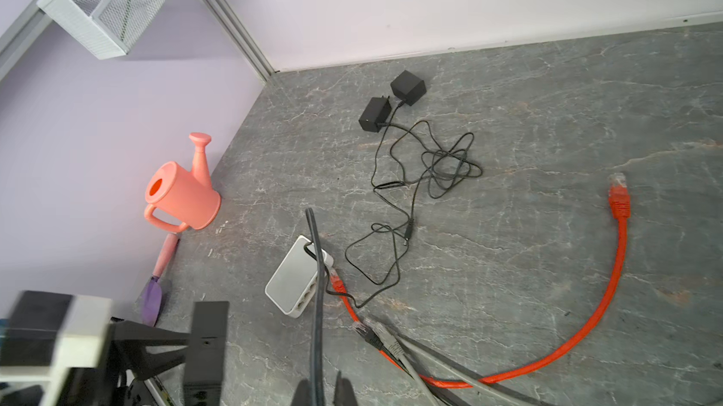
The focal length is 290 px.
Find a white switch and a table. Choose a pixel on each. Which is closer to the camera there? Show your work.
White switch: at (290, 279), depth ~ 44.0 cm
Table: at (529, 119), depth ~ 37.5 cm
Depths: 37.5 < 44.0
Answer: table
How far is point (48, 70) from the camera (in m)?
0.522
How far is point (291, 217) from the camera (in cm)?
52.4
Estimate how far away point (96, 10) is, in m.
0.429
